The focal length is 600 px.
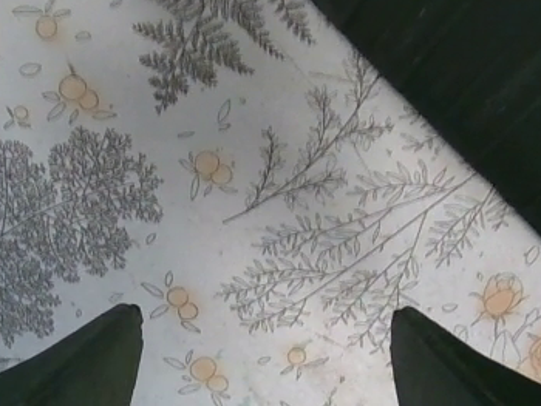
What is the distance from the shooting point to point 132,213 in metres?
0.253

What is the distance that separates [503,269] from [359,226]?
0.205 feet

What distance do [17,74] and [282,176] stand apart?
0.368 ft

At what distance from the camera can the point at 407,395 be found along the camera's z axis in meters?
0.133

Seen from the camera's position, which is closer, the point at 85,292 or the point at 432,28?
the point at 432,28

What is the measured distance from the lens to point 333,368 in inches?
10.43

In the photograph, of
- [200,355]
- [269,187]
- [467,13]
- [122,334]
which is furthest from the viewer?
[200,355]

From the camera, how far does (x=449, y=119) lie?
0.763 feet

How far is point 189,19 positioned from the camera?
0.756ft

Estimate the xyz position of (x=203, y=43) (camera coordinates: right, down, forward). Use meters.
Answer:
(-0.025, -0.060, 0.233)

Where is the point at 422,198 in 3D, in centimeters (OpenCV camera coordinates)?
(6.1, -0.2, 24.1)

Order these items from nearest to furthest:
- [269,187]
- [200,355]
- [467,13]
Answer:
[467,13] < [269,187] < [200,355]

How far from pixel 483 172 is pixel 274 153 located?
0.083 meters

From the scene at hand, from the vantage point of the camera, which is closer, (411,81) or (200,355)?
(411,81)

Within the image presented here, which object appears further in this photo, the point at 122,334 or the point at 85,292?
the point at 85,292

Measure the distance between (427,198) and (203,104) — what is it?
0.096 meters

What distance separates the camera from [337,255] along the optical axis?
251 mm

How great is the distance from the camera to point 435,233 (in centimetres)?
24.5

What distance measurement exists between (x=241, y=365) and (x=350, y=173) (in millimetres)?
100

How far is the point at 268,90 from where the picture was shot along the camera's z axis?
0.235m

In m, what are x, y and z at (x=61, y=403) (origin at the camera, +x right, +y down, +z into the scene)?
(-0.034, 0.032, 0.095)

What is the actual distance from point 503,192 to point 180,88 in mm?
134

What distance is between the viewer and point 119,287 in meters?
0.263
